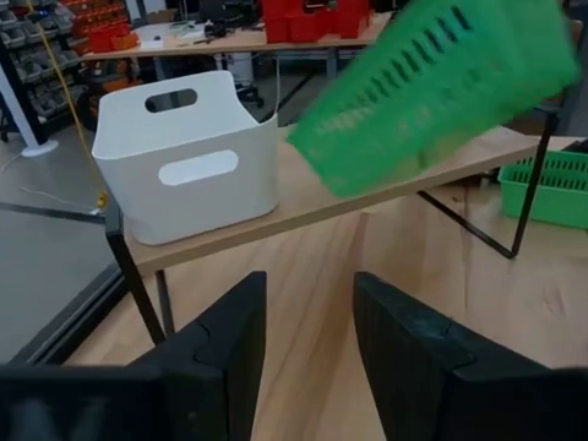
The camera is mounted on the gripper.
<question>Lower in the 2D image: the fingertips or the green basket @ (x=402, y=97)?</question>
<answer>the fingertips</answer>
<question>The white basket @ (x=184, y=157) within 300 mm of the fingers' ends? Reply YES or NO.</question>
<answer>YES</answer>
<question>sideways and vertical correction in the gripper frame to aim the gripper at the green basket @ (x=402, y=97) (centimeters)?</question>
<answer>6.3 cm to the right, 4.6 cm up</answer>
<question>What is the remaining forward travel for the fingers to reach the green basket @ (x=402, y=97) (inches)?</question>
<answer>6.1 in</answer>
